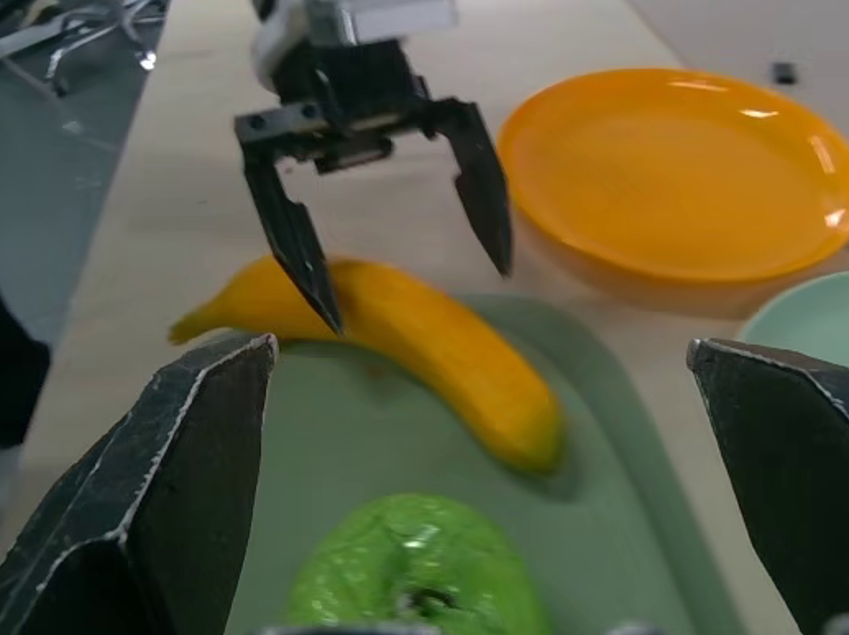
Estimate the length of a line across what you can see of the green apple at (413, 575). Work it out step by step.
True span ≈ 6.2 cm
Edge pixels: (319, 545), (546, 619)
Span in the image = √((546 - 319)² + (619 - 545)²) = 239 px
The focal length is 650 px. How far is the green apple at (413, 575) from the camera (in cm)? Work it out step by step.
Depth = focal length · true span / span in the image = 650 · 6.2 / 239 = 16.9 cm
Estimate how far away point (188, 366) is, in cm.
7.8
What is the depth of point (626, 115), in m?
0.413
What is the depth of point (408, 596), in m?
0.159
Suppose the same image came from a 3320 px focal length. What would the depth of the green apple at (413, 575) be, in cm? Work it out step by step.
Depth = focal length · true span / span in the image = 3320 · 6.2 / 239 = 86.1 cm
